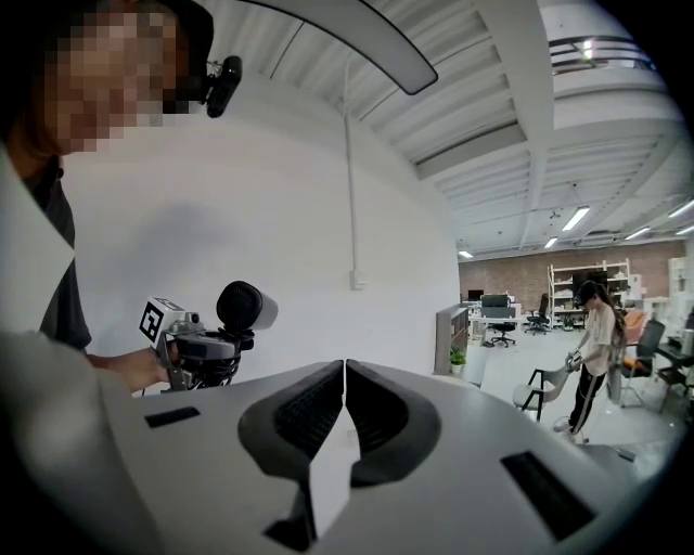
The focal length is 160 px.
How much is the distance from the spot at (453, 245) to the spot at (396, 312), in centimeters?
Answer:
161.4 centimeters
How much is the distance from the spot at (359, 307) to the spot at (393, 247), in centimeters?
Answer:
47.5 centimeters
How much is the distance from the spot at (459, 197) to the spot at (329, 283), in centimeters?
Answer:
242.4 centimeters
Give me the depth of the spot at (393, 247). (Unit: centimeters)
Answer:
103.9 centimeters
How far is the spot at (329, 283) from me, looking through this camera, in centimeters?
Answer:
71.7 centimeters
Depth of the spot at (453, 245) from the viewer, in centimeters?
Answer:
196.0 centimeters
